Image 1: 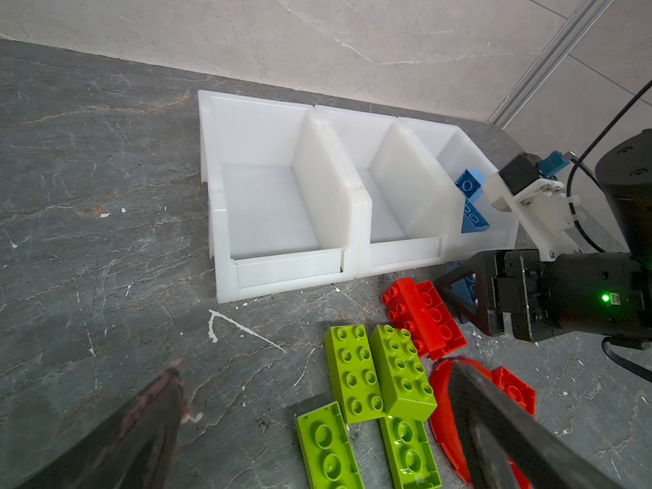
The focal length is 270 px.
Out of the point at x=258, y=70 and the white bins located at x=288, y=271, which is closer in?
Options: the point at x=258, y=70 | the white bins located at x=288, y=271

the white bins located at x=288, y=271

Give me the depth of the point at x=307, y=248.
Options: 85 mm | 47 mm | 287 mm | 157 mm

287 mm

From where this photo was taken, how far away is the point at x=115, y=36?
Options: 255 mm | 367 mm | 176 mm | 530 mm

367 mm

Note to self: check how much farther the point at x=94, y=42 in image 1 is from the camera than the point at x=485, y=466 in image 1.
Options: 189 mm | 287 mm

287 mm

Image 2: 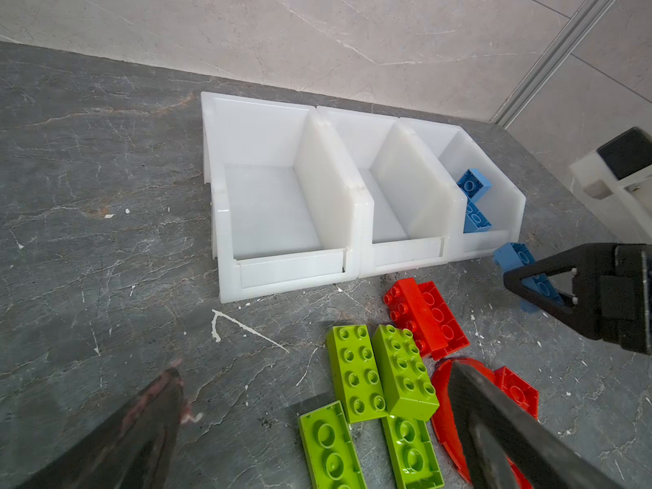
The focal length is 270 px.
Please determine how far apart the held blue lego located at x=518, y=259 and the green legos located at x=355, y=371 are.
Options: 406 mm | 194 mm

194 mm

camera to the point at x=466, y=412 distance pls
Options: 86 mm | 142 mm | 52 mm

86 mm

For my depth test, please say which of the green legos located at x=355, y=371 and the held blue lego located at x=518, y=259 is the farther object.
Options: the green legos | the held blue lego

the held blue lego

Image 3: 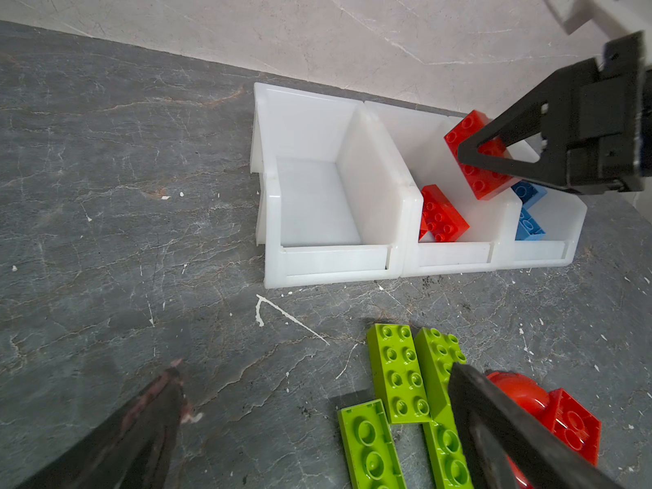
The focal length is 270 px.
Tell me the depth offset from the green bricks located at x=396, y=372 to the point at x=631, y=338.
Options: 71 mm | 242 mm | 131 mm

131 mm

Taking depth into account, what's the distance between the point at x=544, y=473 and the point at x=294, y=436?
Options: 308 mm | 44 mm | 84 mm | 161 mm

161 mm

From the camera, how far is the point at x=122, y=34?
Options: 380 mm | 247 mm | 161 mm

380 mm

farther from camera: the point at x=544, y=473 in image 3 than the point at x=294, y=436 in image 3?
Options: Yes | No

No

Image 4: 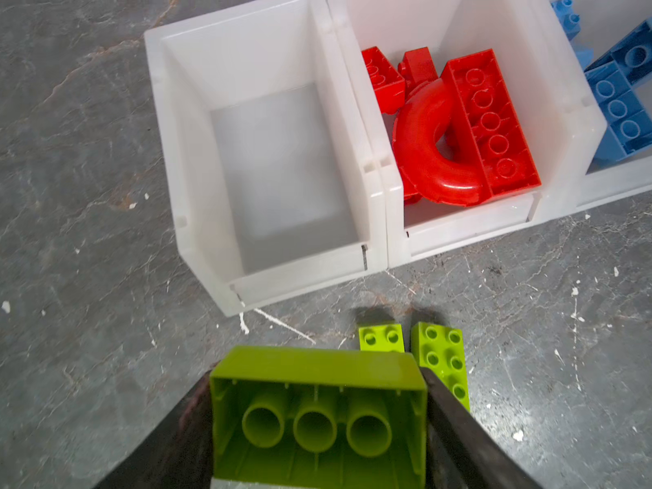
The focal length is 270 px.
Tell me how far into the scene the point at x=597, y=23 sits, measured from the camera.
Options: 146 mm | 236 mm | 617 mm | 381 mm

236 mm

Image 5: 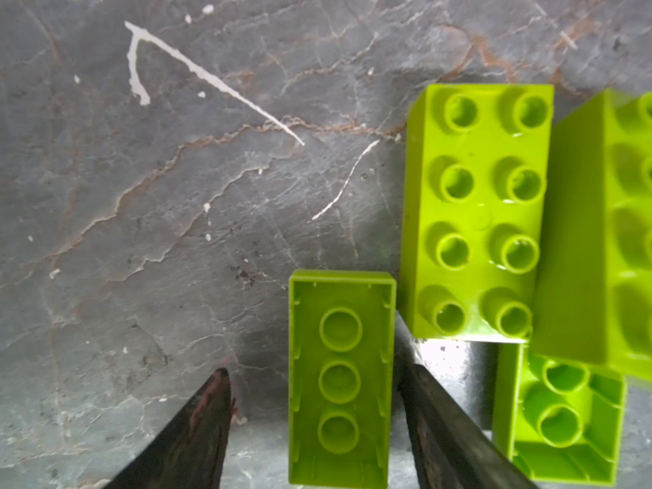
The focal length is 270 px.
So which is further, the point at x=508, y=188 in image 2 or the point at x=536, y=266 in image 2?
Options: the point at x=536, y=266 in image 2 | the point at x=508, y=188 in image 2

the point at x=508, y=188 in image 2

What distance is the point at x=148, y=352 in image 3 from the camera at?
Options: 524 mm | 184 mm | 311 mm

184 mm

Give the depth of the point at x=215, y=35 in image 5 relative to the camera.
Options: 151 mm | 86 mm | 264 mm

86 mm

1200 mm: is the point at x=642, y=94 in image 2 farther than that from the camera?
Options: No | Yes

No

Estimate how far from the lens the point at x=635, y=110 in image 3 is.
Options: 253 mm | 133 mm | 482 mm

133 mm

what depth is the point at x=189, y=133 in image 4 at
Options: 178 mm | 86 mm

178 mm

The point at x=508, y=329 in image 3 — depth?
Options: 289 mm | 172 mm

289 mm

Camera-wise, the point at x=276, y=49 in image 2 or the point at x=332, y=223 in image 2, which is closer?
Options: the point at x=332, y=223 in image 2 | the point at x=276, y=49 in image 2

the point at x=332, y=223 in image 2

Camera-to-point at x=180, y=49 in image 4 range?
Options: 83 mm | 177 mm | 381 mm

177 mm

